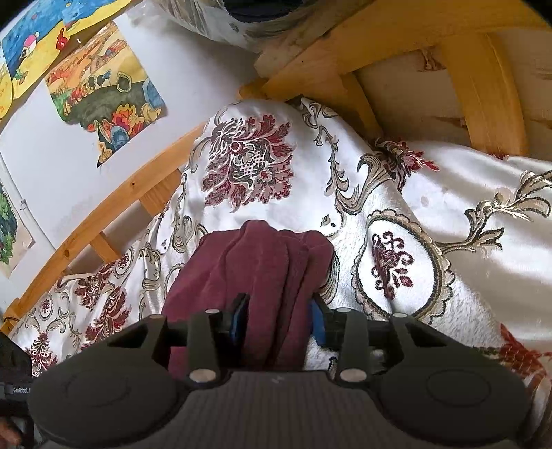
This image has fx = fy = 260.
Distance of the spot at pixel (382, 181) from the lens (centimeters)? 17.9 centimeters
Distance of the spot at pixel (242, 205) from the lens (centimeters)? 31.4 centimeters
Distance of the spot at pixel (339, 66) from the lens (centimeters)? 23.2 centimeters
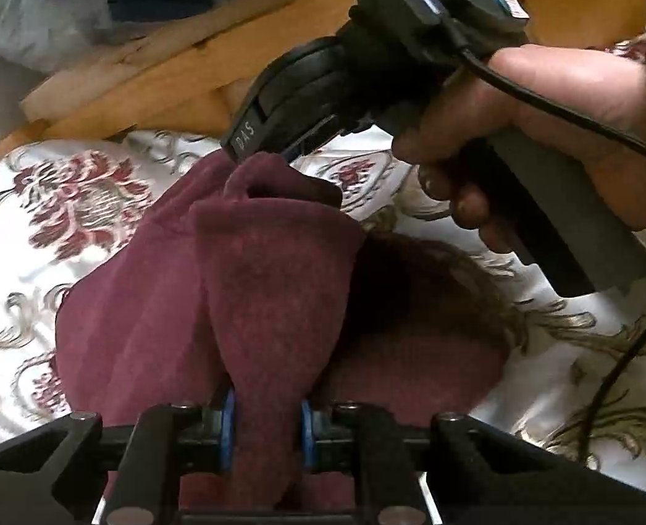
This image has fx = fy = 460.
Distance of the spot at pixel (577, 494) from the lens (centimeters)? 6.2 centimeters
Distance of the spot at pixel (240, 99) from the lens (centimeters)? 49.0 centimeters
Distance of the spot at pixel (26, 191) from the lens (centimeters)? 42.6 centimeters
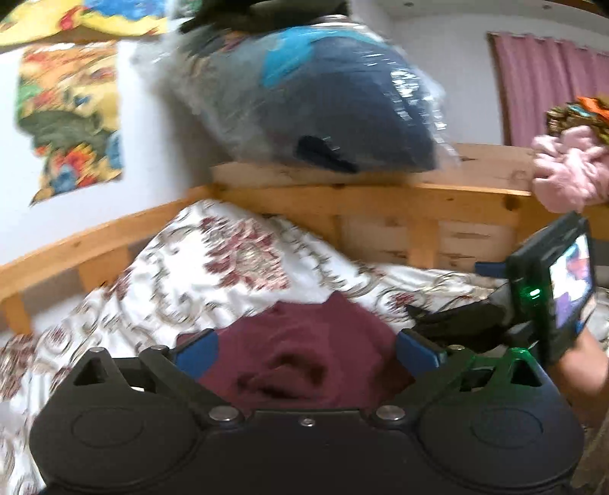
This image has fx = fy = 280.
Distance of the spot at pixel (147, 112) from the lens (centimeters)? 55.0 centimeters
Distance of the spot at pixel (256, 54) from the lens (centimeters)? 40.7 centimeters
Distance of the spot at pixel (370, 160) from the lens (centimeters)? 38.7 centimeters
